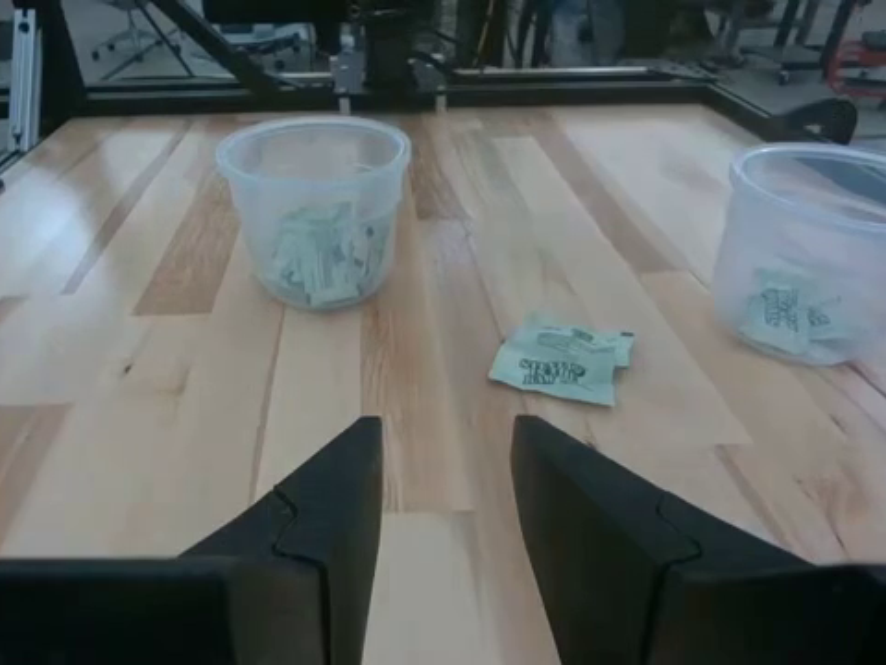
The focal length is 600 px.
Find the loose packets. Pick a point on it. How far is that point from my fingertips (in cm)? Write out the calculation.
Where the fingertips would meet: at (450, 436), depth ≈ 10.9 cm
Loose packets: at (560, 361), depth ≈ 31.2 cm
Ahead = object depth − fingertip depth = 31.2 − 10.9 = 20.3 cm
Right of the fingertips ≈ 7.7 cm
Down from the fingertips ≈ -0.5 cm
Straight-line distance = √(ahead² + right² + down²) = √(20.3² + 7.7² + (-0.5)²) = 21.7 cm
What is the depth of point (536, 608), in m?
0.207
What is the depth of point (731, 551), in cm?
6.0
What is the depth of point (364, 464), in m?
0.083
